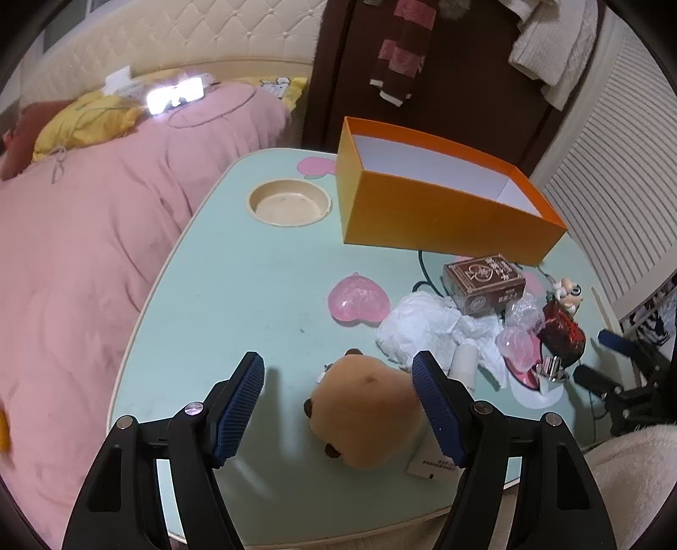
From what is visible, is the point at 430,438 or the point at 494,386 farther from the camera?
the point at 494,386

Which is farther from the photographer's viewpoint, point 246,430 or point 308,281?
point 308,281

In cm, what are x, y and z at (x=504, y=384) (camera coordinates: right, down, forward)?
(11.0, 6.4, 13.8)

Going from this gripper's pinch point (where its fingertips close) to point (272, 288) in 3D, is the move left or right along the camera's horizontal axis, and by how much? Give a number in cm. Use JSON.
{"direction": "left", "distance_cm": 4.0}

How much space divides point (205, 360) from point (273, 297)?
54 mm

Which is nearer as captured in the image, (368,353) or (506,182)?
(368,353)

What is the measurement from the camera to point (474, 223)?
0.170 metres

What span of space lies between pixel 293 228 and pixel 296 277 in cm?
4.4

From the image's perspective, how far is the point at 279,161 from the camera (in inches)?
9.14

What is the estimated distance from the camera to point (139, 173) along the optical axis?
0.306 meters

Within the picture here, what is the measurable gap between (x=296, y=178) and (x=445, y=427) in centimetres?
22.1

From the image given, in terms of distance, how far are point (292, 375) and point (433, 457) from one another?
3.59 inches

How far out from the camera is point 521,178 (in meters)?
0.257

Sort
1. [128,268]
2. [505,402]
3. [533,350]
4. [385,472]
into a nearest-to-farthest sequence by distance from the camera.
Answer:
1. [385,472]
2. [505,402]
3. [533,350]
4. [128,268]

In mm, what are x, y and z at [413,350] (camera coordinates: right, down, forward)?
(40, 33, 133)

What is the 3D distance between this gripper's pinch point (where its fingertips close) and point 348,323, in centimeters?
2.6

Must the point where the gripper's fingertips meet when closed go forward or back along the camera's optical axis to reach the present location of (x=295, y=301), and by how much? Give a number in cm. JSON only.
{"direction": "forward", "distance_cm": 2.2}

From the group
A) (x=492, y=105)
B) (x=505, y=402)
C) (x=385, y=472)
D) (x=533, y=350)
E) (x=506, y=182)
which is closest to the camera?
(x=385, y=472)

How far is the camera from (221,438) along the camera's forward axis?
6.1 centimetres

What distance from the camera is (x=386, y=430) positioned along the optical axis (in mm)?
98

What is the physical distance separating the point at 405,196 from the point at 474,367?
0.114 m

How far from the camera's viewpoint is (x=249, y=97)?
0.460 metres

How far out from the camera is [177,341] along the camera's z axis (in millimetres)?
123

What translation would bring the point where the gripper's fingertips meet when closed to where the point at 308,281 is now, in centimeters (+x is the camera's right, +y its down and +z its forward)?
(-1.8, -3.9, 3.1)

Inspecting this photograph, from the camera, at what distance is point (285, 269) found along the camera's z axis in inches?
6.41

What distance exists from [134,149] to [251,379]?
56.3 centimetres

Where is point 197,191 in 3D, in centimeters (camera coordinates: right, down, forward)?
(-19.4, -13.3, 30.4)
